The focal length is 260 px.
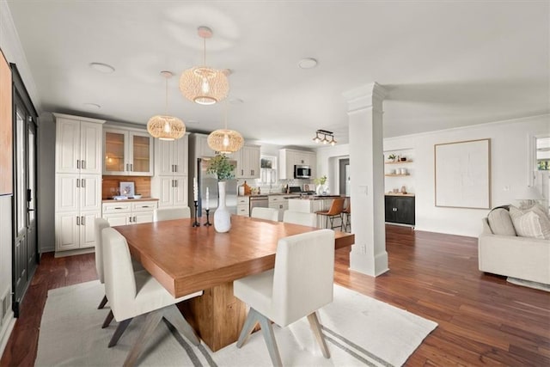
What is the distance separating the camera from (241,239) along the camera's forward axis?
1.98 metres

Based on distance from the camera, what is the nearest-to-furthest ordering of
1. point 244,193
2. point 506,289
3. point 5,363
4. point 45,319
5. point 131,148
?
1. point 5,363
2. point 45,319
3. point 506,289
4. point 131,148
5. point 244,193

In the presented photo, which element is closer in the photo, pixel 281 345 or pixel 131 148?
pixel 281 345

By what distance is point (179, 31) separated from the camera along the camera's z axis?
2033 mm

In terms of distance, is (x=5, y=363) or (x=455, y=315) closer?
(x=5, y=363)

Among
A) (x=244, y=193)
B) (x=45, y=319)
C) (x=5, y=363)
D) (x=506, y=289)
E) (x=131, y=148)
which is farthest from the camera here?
(x=244, y=193)

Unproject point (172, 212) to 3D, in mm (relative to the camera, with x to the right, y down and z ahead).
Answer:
(-1319, 375, 3285)

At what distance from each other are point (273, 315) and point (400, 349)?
1047mm

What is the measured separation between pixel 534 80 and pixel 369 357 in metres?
3.68

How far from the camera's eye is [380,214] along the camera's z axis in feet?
11.0

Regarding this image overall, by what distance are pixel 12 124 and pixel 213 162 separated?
1.67 m

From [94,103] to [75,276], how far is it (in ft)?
8.11

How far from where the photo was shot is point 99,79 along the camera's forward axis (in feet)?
9.71

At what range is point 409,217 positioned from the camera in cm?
656

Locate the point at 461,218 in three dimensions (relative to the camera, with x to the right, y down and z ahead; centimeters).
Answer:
(411, 77, 562)

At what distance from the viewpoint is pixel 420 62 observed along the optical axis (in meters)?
2.59

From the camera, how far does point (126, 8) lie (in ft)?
5.82

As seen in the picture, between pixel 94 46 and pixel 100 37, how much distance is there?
0.20 metres

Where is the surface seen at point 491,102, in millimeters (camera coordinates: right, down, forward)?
(3303, -1230, 3895)

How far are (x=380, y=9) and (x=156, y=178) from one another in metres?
4.75

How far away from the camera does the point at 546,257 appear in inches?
110

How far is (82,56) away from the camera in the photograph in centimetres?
243
